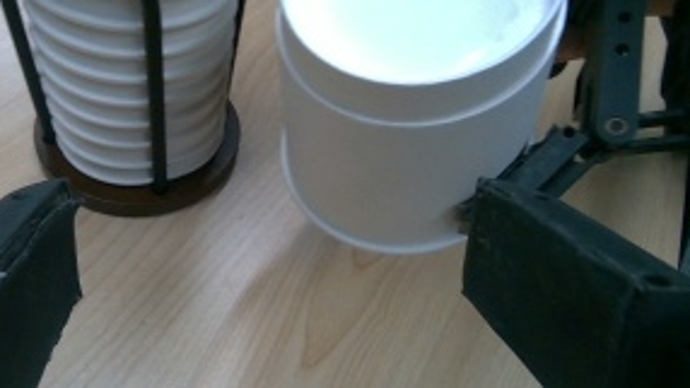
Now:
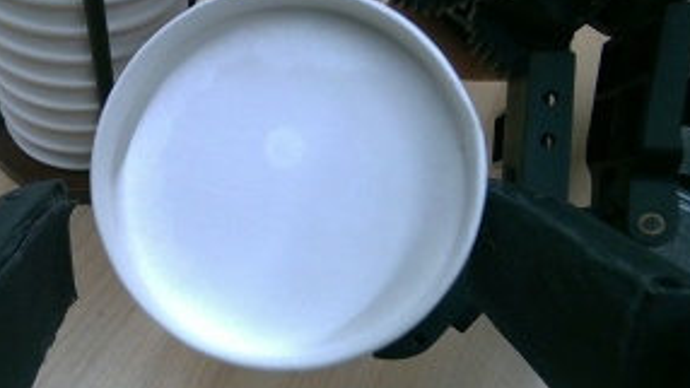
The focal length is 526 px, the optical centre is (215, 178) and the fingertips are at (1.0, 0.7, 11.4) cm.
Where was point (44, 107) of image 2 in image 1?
[96, 124]
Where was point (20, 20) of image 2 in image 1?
[81, 42]
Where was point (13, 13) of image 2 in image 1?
[75, 36]
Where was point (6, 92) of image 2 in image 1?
[61, 109]
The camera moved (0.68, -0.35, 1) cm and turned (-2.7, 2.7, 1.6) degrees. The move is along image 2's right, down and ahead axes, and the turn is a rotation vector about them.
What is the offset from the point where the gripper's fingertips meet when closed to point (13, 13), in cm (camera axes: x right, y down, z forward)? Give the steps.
Same point in image 1: (75, 36)
Lens distortion: small
Without the rotation = (75, 36) rotated by (2.7, -2.7, -1.6) degrees = (42, 11)
Shift in x = 42 - 13 = 29 px
Pixels from centre = 42 - 215 = -173 px
Depth = (focal length · move right - pixels from centre · move ahead) / shift = (526 · 0.68 - (-173) · 1) / 29 = (357.68 - (-173)) / 29 = 530.68 / 29 = 18.3 cm
Right of the camera = (x - centre x) · depth / focal length = (13 - 215) · 18.3 / 526 = -7.0 cm
Down from the camera = (y - centre y) · depth / focal length = (13 - 178) · 18.3 / 526 = -5.7 cm
From the fingertips = (right, down, depth) - fingertips = (-7.0, -5.7, 18.3) - (1.0, 0.7, 11.4) = (-8.0, -6.4, 6.9) cm
Between the fingers? no
